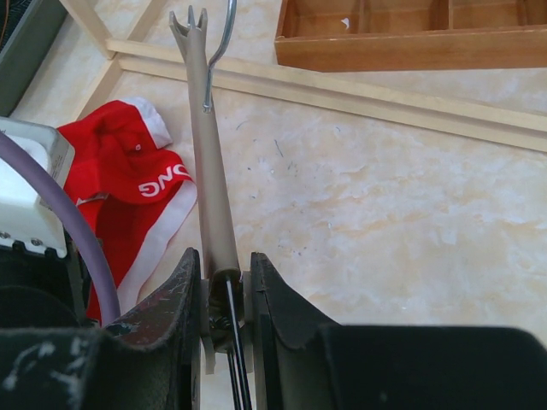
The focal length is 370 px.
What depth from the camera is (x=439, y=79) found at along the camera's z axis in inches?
15.87

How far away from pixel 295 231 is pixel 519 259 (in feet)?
0.625

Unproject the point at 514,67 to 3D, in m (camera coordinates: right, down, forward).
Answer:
(0.242, -0.140, 0.392)

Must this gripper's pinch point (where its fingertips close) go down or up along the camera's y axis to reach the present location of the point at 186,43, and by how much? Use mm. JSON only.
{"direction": "up", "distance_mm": 127}

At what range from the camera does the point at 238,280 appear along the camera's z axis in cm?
13.2

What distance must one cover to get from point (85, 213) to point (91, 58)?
28.4 centimetres

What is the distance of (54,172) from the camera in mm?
184

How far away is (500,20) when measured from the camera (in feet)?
1.362

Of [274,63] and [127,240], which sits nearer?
[127,240]

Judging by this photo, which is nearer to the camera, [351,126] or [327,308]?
[327,308]

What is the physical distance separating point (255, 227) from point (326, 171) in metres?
0.093

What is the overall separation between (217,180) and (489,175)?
0.298 m

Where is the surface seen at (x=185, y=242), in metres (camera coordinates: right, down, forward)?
(-0.093, 0.039, 0.379)

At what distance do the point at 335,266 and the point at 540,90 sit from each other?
0.266 m

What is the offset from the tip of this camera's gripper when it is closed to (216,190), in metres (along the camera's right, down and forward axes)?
(-0.008, -0.028, 0.007)

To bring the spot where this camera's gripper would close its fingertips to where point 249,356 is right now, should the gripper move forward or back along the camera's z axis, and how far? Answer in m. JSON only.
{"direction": "back", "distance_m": 0.024}

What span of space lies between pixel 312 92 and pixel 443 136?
0.139m

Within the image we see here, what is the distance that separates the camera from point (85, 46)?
52.3 centimetres

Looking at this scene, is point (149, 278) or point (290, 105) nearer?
point (149, 278)

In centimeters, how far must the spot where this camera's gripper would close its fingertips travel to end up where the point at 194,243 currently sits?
23.9

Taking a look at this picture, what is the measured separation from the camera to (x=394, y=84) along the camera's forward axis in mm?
410

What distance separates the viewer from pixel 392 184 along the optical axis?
36.8 centimetres

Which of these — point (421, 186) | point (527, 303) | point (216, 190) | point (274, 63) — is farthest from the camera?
point (274, 63)

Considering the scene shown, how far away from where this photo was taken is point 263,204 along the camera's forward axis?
0.382 meters

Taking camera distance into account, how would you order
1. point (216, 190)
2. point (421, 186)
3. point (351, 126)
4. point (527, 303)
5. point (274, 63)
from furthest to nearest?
point (274, 63) → point (351, 126) → point (421, 186) → point (527, 303) → point (216, 190)

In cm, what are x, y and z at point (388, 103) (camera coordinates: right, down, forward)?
(11.4, -10.1, 38.0)

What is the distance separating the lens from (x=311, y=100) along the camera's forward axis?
41.0 centimetres
